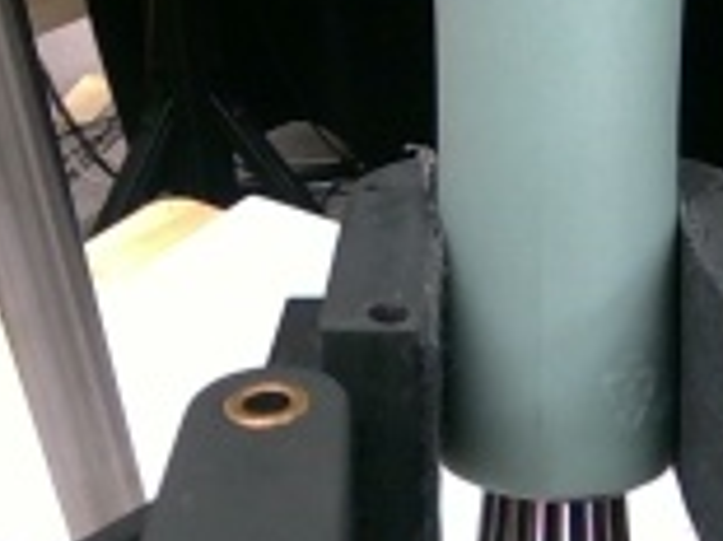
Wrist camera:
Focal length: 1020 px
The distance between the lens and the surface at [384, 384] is 7.7 cm.
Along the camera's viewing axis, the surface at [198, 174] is 158.1 cm out.
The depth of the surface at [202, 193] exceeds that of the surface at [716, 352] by 151.0 cm.
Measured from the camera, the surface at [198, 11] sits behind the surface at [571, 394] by 136.0 cm.
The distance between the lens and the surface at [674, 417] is 9.5 cm.
